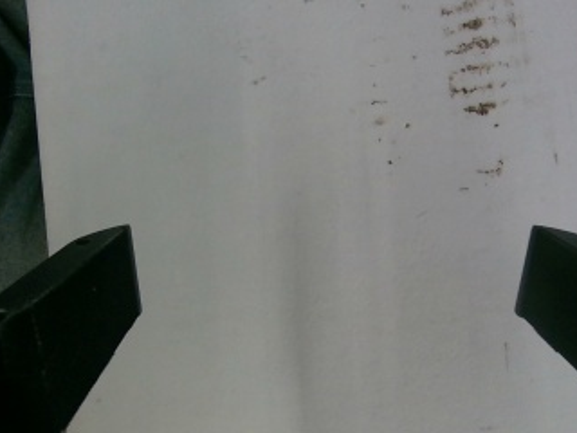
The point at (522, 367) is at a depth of 8.0 in.
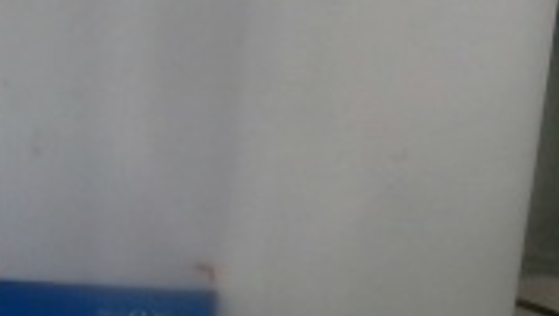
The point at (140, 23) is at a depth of 11.3 in.
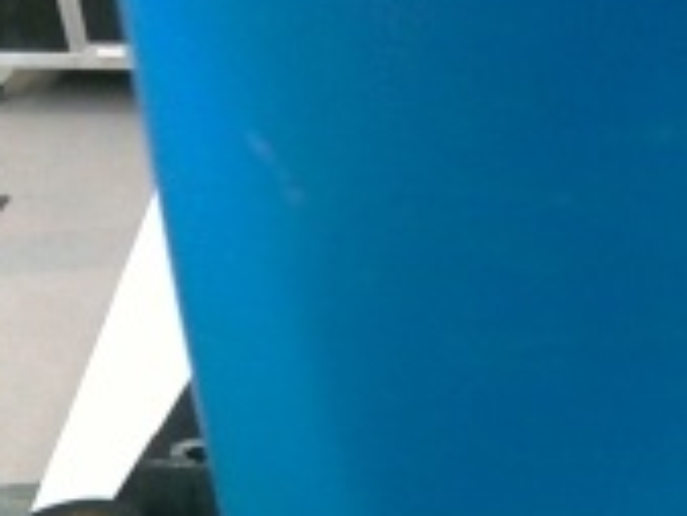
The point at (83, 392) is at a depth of 11.0 in.
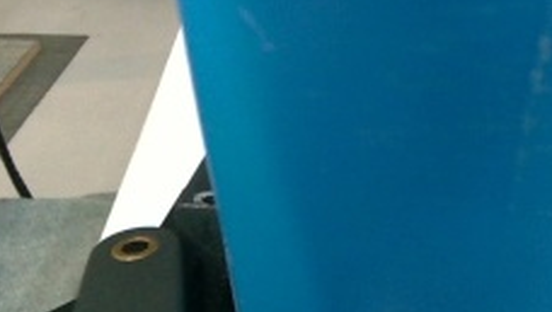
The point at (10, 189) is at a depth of 49.9 in.
